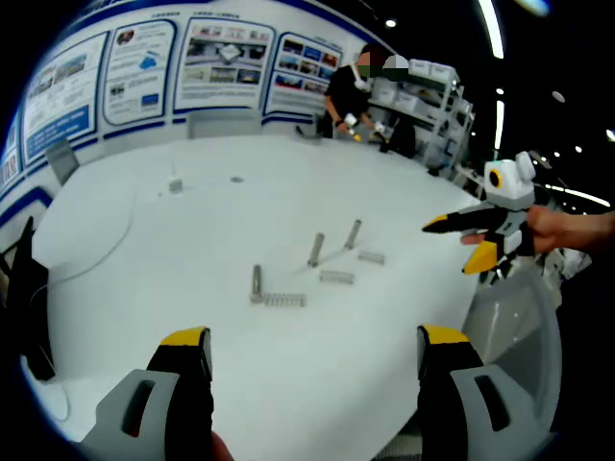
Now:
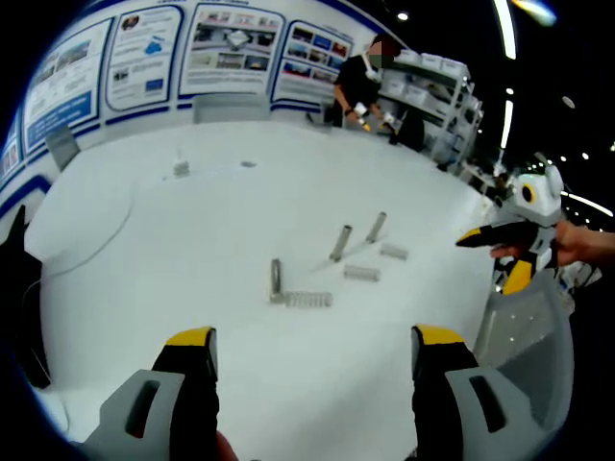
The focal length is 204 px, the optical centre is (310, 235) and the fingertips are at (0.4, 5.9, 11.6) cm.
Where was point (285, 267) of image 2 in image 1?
[266, 272]
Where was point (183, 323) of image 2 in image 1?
[175, 324]
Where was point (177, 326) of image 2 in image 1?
[170, 326]
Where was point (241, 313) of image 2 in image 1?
[225, 313]
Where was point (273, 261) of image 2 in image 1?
[255, 267]
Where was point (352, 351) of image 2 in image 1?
[324, 347]
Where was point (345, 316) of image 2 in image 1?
[320, 316]
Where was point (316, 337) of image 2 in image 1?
[291, 333]
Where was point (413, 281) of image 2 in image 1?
[390, 284]
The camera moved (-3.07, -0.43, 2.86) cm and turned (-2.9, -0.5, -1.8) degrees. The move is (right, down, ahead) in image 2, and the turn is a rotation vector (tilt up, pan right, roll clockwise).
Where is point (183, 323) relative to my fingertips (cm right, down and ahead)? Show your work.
Match in image 1: (175, 324)
Lens distortion: too large to triangulate
Depth ≈ 16.6 cm
Right of the camera ≈ -13.2 cm
Down from the camera ≈ 9.1 cm
Offset = (right, down, depth) - fingertips = (-13.2, 9.1, 16.6) - (0.4, 5.9, 11.6) = (-13.6, 3.2, 5.0) cm
Would closing now pinch that exact spot? no
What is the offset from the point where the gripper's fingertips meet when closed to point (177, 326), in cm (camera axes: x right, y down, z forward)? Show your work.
Match in image 1: (170, 326)
Lens distortion: too large to triangulate
Depth ≈ 16.1 cm
Right of the camera ≈ -13.7 cm
Down from the camera ≈ 9.3 cm
Offset = (right, down, depth) - fingertips = (-13.7, 9.3, 16.1) - (0.4, 5.9, 11.6) = (-14.1, 3.4, 4.5) cm
Would closing now pinch that exact spot? no
